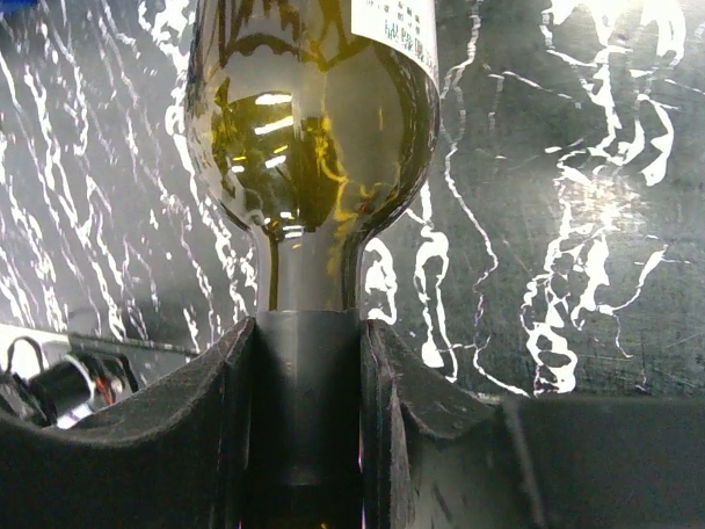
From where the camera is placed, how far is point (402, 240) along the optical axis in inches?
12.18

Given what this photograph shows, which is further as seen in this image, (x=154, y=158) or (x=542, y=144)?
(x=154, y=158)

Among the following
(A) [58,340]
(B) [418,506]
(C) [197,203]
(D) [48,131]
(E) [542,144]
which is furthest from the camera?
(A) [58,340]

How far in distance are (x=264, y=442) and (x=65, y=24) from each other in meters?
0.430

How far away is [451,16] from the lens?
0.812 ft

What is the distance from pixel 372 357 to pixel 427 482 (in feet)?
0.183

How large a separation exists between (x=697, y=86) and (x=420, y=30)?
145mm

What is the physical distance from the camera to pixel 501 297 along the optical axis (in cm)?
28.9

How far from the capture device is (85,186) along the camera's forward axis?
0.476 m

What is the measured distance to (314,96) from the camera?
11.6 centimetres

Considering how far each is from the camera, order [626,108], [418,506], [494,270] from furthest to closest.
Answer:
[494,270] > [626,108] > [418,506]

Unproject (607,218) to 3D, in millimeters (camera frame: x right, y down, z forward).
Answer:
(122, -22, 244)

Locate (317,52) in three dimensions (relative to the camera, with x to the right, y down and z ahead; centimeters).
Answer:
(-0.8, -4.9, 11.6)

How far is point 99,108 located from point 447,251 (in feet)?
1.060

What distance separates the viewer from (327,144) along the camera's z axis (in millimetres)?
118

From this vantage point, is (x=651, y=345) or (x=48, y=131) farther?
(x=48, y=131)

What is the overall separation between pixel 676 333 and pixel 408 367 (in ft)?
0.677

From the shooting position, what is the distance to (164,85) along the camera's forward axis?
0.369 meters

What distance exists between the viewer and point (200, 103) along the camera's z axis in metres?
0.124

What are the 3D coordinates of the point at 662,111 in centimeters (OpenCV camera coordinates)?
(13.2, -6.5, 21.7)

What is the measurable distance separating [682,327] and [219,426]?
23.6cm

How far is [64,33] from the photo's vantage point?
0.408 meters

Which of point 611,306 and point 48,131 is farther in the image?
point 48,131
